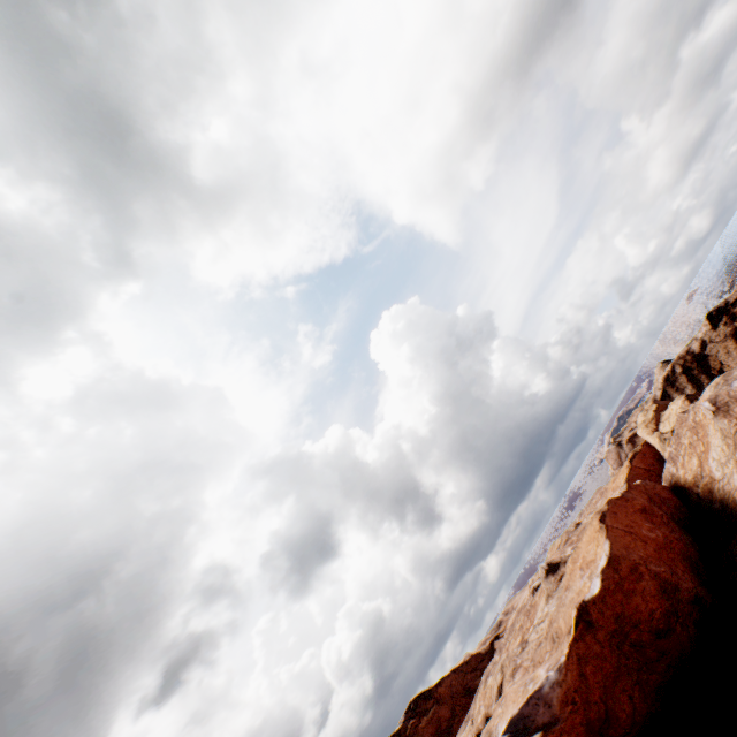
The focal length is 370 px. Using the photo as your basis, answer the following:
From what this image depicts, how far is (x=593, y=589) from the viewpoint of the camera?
26.3 metres

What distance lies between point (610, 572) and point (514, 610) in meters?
59.8

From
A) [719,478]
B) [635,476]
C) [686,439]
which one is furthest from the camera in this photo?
[635,476]

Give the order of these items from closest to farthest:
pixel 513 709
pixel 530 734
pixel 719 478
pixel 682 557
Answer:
pixel 530 734 < pixel 513 709 < pixel 682 557 < pixel 719 478

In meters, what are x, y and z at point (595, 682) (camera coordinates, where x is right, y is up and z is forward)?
(14.17, -19.55, 22.95)

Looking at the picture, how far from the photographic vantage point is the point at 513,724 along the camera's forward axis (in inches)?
867

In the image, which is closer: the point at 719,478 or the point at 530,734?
the point at 530,734

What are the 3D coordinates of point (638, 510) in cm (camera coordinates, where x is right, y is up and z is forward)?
(2514, -1324, 3431)

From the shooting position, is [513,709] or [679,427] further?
[679,427]

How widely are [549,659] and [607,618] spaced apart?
20.6ft

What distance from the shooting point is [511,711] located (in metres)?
22.9

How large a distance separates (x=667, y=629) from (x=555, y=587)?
1993cm

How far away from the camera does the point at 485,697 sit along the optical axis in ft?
107

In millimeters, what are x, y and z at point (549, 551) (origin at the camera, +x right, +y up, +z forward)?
(33500, -33712, 68062)

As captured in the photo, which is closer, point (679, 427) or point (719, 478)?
point (719, 478)

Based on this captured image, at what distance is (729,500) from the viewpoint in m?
31.8

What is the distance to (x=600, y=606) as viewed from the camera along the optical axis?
25422 millimetres

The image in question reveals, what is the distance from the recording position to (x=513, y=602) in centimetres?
7744

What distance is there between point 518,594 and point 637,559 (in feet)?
204

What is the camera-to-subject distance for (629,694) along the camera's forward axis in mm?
23328

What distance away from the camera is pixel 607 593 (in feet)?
84.6

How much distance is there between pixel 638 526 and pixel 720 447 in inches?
515

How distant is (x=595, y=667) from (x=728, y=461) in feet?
79.8
